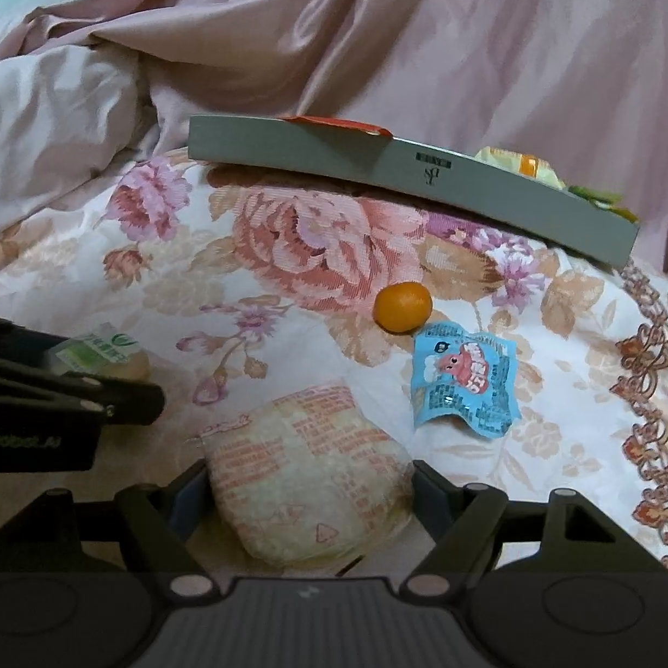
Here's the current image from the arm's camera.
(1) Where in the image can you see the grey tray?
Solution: (394, 168)
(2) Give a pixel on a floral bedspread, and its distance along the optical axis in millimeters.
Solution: (296, 255), 284 millimetres
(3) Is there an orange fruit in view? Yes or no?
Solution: yes
